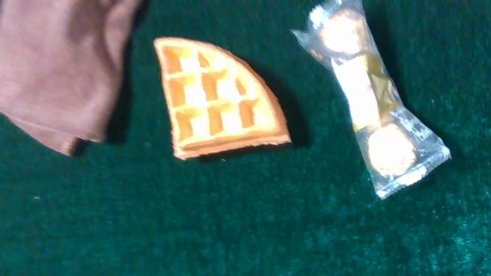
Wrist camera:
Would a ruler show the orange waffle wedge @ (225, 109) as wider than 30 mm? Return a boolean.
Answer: true
